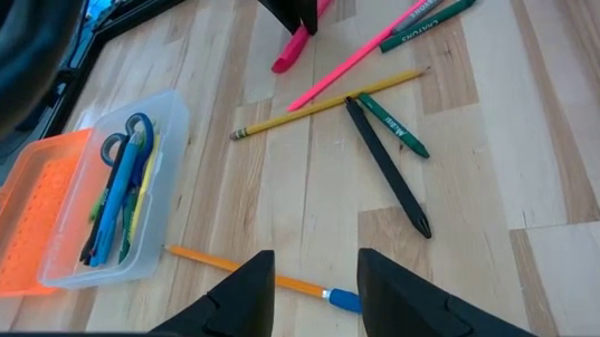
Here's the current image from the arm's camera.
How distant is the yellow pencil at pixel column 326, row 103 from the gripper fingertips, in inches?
About 9.5 in
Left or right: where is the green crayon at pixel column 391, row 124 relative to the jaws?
Right
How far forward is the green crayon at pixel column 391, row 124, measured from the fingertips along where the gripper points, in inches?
About 7.2 in
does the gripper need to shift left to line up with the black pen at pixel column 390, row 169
No
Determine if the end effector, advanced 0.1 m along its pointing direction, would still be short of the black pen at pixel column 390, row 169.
Yes
